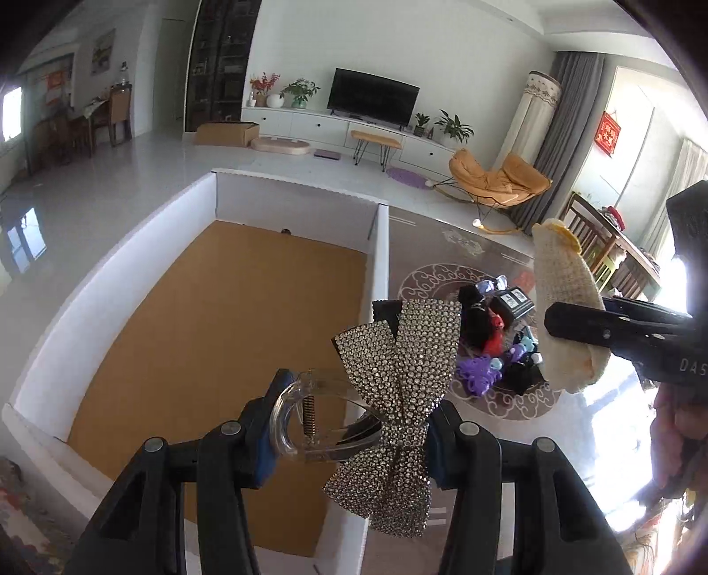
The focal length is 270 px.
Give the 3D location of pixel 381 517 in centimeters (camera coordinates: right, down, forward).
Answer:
(1.3, 7.7, 7.7)

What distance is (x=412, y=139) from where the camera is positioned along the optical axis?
7.612 ft

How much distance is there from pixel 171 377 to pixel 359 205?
35.7cm

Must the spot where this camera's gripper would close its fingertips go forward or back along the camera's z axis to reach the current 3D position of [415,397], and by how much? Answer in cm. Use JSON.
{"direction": "back", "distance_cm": 4.2}

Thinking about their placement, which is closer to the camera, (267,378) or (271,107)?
(267,378)

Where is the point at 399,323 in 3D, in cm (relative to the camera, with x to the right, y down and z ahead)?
(2.1, 0.7, 10.4)

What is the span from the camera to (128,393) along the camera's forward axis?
0.697 ft

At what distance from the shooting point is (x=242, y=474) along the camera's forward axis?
63 mm

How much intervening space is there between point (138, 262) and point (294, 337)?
22.4 cm

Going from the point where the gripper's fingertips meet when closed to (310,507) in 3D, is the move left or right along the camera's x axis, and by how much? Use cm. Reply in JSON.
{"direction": "left", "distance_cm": 3.2}

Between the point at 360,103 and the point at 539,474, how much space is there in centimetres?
307.2

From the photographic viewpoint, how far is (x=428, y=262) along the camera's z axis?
49.8cm

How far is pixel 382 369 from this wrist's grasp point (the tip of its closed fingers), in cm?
4.0

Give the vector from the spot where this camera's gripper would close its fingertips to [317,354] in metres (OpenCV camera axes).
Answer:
(-0.032, 0.020, 0.178)

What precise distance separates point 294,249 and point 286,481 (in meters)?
0.342

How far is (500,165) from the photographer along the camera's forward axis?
7.424 feet

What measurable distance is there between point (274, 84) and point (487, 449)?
3312mm

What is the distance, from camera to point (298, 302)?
35.7 cm

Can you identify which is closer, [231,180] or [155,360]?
[155,360]

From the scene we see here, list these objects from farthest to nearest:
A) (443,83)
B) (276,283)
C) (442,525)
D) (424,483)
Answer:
1. (443,83)
2. (276,283)
3. (442,525)
4. (424,483)

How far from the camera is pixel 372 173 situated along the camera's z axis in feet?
7.513

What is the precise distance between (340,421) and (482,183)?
2132 millimetres

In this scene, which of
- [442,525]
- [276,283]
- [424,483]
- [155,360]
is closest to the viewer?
[424,483]

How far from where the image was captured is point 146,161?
6.291ft

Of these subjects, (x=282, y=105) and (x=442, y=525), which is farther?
(x=282, y=105)

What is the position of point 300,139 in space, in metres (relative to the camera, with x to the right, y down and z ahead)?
(-0.484, -1.772, 2.464)

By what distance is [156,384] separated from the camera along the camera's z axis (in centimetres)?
23.3
